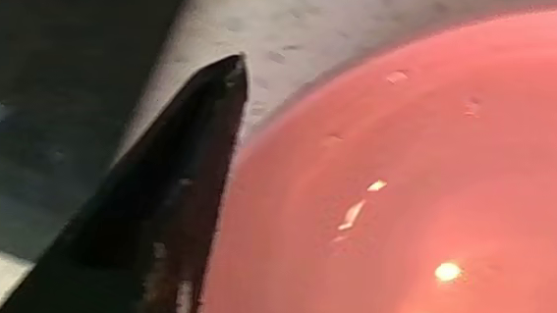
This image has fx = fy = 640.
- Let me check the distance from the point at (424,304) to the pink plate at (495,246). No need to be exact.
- Best guess: 3 centimetres.
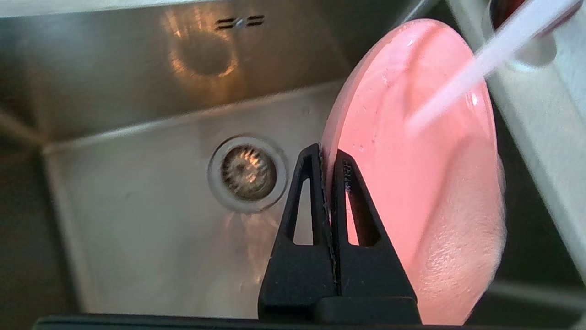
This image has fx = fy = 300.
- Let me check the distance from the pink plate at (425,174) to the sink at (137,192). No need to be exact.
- Best guess: 35 centimetres.
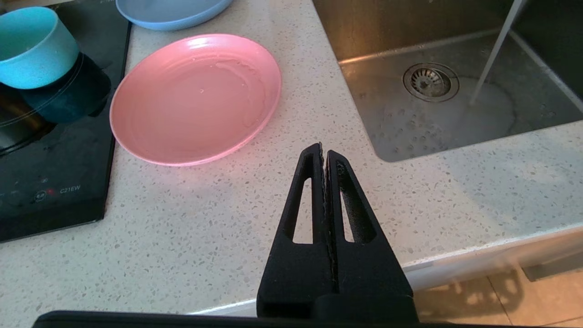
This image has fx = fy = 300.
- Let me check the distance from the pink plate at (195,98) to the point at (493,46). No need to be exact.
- Best guess: 66 centimetres.
